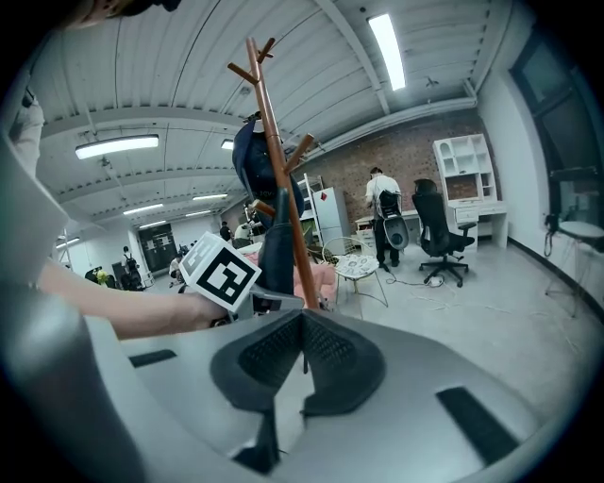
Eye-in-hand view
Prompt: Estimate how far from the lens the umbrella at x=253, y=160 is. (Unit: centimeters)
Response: Maybe 27.3 centimeters.

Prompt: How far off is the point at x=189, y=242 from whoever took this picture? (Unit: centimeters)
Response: The camera is 403.7 centimeters from the point at x=189, y=242.

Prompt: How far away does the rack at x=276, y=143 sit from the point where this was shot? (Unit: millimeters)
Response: Approximately 270 millimeters.

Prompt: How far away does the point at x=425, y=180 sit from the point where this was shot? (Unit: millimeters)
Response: About 1076 millimeters.

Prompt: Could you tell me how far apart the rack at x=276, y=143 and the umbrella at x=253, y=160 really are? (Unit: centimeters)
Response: They're about 6.1 centimeters apart.

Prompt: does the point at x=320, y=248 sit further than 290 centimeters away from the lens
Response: no

